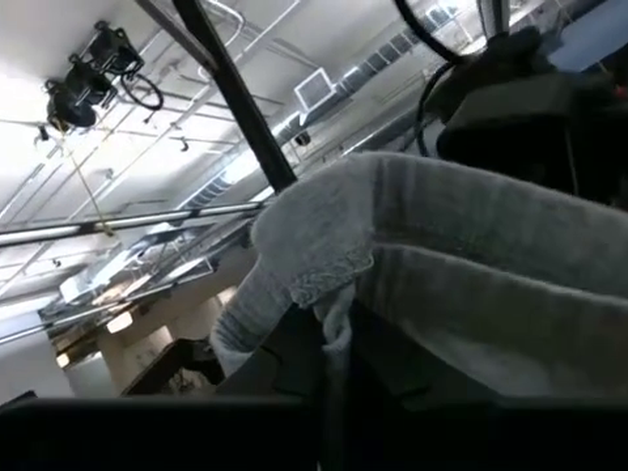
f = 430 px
I want to know how far the point at (79,178) is from the camera. Answer in meters.
3.42 meters
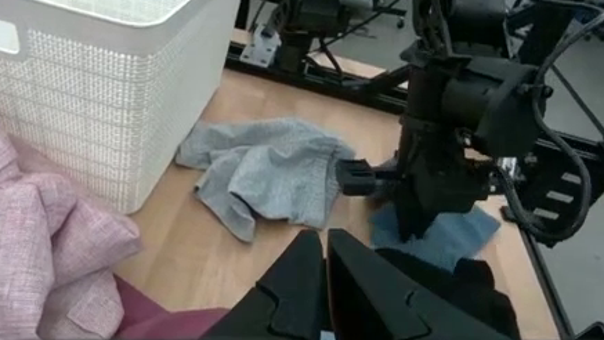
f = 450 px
I want to know how far the point at (32,125) is from the camera. Answer in meters.
0.38 meters
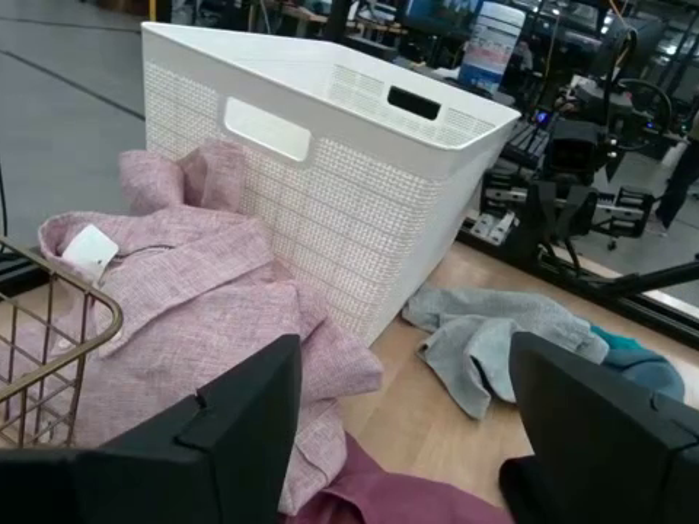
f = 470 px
I want to know how far the point at (200,63) is from the camera. Answer in meters.
0.37 meters
